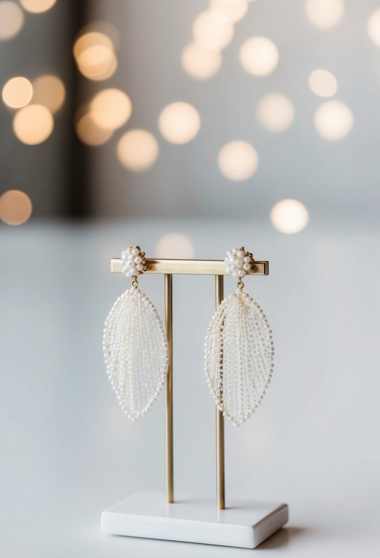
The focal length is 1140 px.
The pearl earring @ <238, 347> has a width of 2.7 cm.
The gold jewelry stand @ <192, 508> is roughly 7.4 cm across.
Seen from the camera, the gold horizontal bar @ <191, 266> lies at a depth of 45.9 cm.
